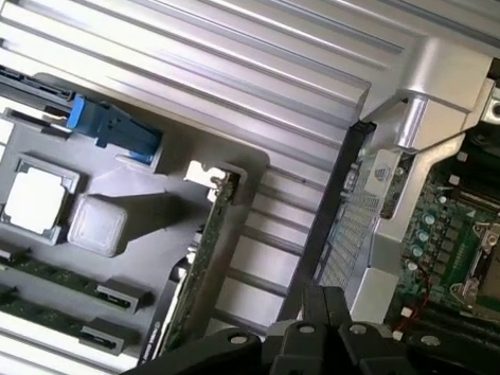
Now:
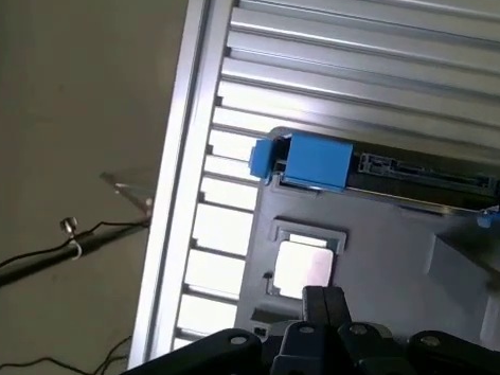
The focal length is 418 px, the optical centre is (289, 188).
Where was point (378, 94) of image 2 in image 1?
[140, 61]
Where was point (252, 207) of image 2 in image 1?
[5, 140]
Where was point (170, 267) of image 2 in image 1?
out of view
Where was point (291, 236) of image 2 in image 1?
[30, 169]
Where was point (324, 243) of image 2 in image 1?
[59, 180]
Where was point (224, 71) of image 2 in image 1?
[4, 14]
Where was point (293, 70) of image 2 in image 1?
[69, 26]
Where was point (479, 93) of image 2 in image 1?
[226, 76]
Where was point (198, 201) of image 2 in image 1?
out of view
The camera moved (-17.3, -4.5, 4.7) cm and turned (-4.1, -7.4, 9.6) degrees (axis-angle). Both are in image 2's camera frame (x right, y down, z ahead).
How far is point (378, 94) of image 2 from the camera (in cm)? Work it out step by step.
Same point in image 1: (140, 61)
Lens distortion: small
Corrected for the turn = (140, 61) rotated by (4.1, 7.4, -9.6) degrees = (175, 55)
Disparity in x = 175 - 378 = -203 px
Pixels from centre = 175 - 289 = -114 px
Depth = (focal length × move right - pixels from centre × move ahead) / disparity = (418 × (-17.3) - (-114) × 4.7) / (-203) = (-7231.4 - (-535.8)) / (-203) = -6695.6 / (-203) = 33.0 cm
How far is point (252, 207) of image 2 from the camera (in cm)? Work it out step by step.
Same point in image 1: (5, 140)
Lens distortion: small
Corrected for the turn = (5, 140) rotated by (4.1, 7.4, -9.6) degrees = (70, 155)
Disparity in x = 70 - 252 = -182 px
Pixels from centre = 70 - 289 = -219 px
Depth = (focal length × move right - pixels from centre × move ahead) / disparity = (418 × (-17.3) - (-219) × 4.7) / (-182) = (-7231.4 - (-1029.3)) / (-182) = -6202.1 / (-182) = 34.1 cm
